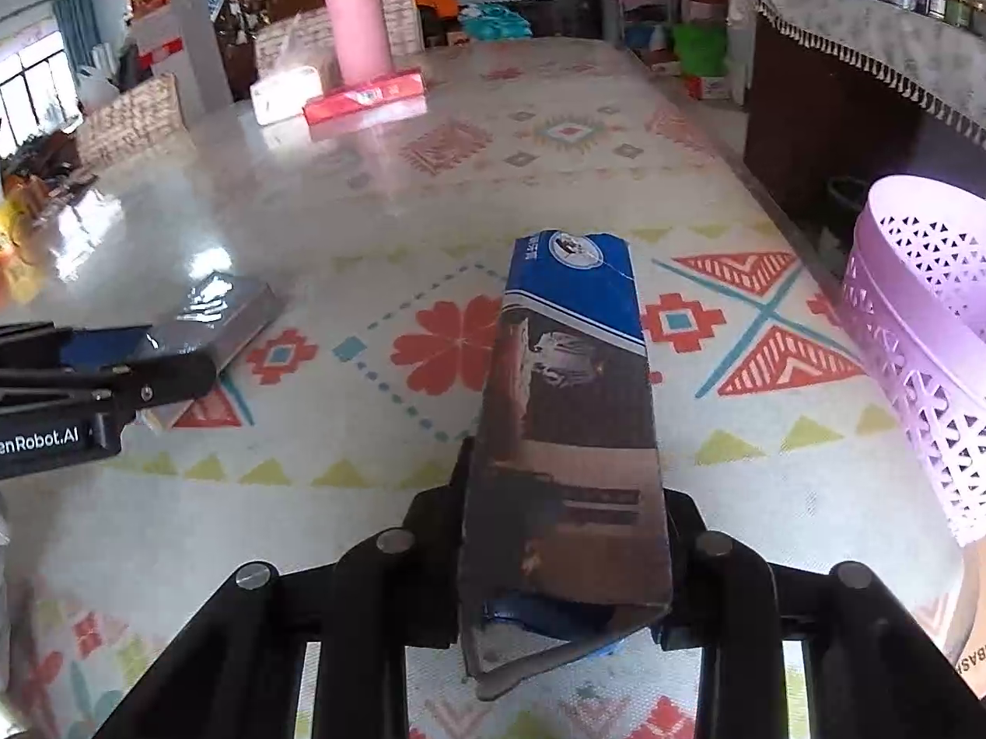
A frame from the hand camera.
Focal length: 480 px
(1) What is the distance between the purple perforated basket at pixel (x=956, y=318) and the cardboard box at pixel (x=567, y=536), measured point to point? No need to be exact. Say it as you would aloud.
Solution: Seventeen centimetres.
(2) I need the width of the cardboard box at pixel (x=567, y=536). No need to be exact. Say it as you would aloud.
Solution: Three centimetres.
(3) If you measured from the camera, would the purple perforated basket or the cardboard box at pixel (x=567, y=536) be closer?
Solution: The cardboard box.
